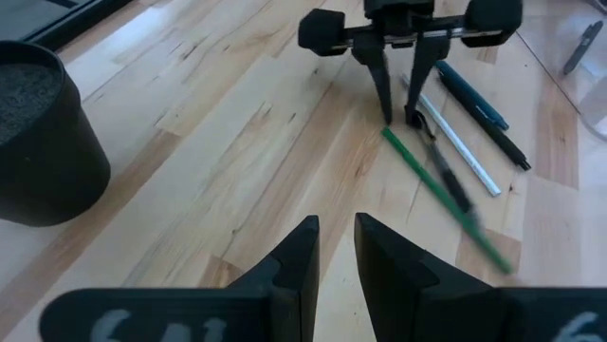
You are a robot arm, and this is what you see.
<question>When laying out callouts, which side of the blue pen near column 489, row 113, right or left, is nearer the gripper?</question>
<answer>Left.</answer>
<question>Suppose two grippers wait at opposite side edges of the image. Which one, right or left, has the shorter reach to the blue pen near column 489, row 113?</question>
<answer>Right.</answer>
<question>To group a napkin with the black pen near column 500, row 139, which side of the photo, right or left, should it be placed on?</question>
<answer>Right.</answer>
